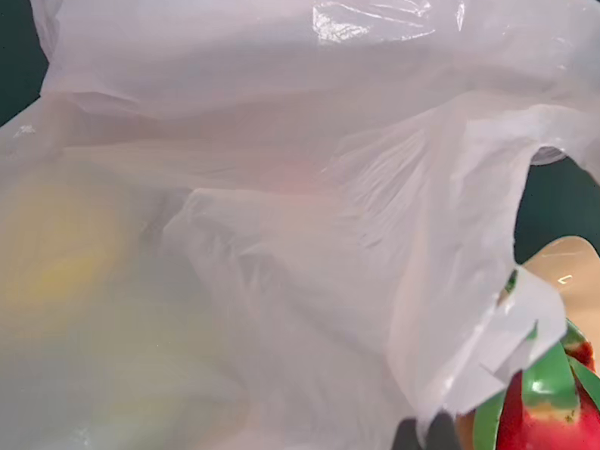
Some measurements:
What's the camera's distance to point (404, 414)? Roughly is fine.
24 centimetres.
What's the camera's distance to point (563, 426)? Roughly is fine.
26 centimetres.
What's the camera's distance to point (573, 383)? Roughly is fine.
26 centimetres.
What's the camera's distance to point (589, 377)? Roughly is fine.
26 centimetres.
What's the camera's distance to point (576, 421)? Roughly is fine.
26 centimetres.
What's the camera's distance to point (556, 269)? Roughly is fine.
33 centimetres.
Point (589, 377) is how far from point (573, 383)? Roughly is fine.
Roughly 1 centimetre.
What is the Euclidean distance between point (556, 269) and point (576, 421)? Roughly is fine.
Around 11 centimetres, point to point.
